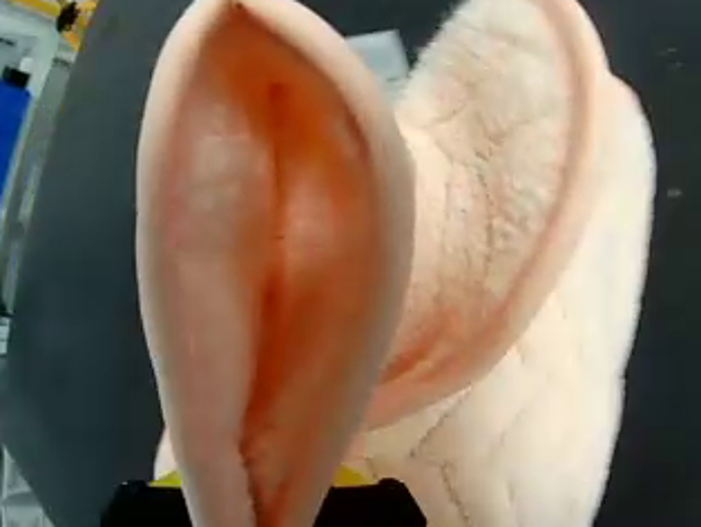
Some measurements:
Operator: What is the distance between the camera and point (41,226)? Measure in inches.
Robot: 17.1 inches
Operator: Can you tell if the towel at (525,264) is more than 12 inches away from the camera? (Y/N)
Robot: N
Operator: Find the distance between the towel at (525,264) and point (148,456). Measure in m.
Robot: 0.263 metres
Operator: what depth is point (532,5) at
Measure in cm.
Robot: 17.8 centimetres
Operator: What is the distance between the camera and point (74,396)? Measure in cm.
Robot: 34.4 centimetres
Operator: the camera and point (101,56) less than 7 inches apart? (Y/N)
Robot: N
